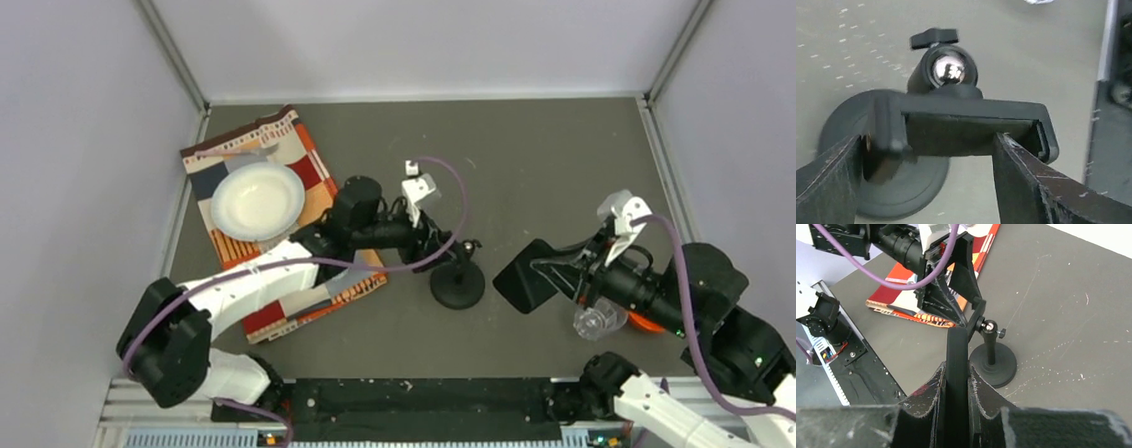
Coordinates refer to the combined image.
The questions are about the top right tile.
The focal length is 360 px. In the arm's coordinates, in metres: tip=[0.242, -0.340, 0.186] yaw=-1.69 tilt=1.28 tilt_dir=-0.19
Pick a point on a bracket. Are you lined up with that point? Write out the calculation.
Bracket: at (966, 130)
Spot straight below the gripper: (926, 143)
Offset right in the image: about 0.012 m
Offset up in the image: about 0.001 m
Image right, in the arm's axes = (cos(yaw), sin(yaw)) = (cos(-1.69), sin(-1.69)) = (-0.119, -0.993)
Image up, in the arm's axes = (-sin(yaw), cos(yaw)) = (0.993, -0.119)
Move = offset right * image right + offset up * image up = 0.012 * (-0.119, -0.993) + 0.001 * (0.993, -0.119) = (0.000, -0.012) m
New position = tip + move = (0.242, -0.340) + (0.000, -0.012) = (0.242, -0.352) m
Length of the move = sqrt(0.000^2 + (-0.012)^2) = 0.012 m
Lined up (within 0.02 m)? 0.012 < 0.02, so yes
